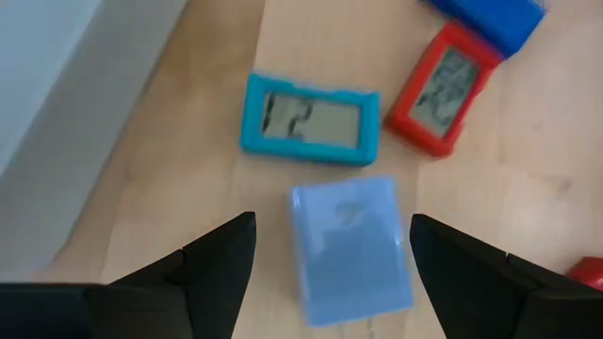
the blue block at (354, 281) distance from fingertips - 25 mm.
